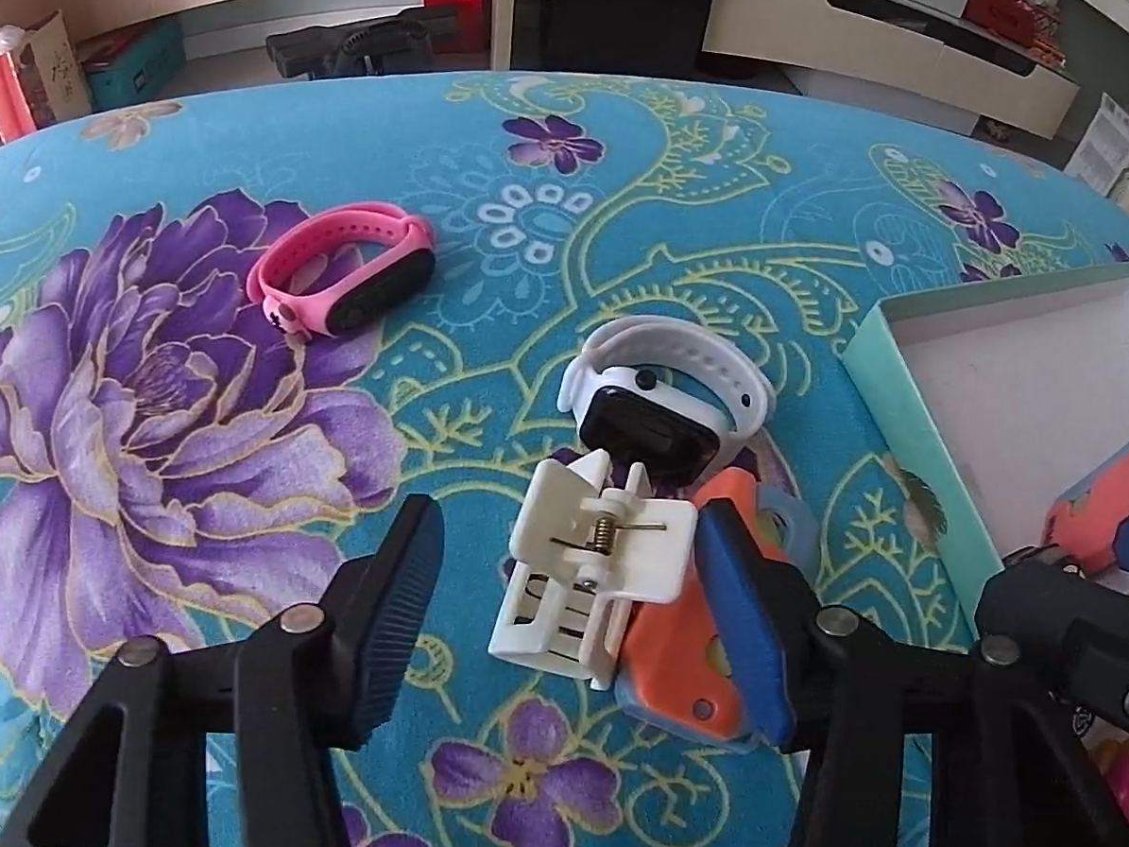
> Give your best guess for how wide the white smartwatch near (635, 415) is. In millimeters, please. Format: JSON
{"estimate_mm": 52}
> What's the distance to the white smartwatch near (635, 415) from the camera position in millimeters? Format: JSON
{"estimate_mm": 148}
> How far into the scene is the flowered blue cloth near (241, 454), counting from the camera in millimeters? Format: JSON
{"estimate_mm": 153}
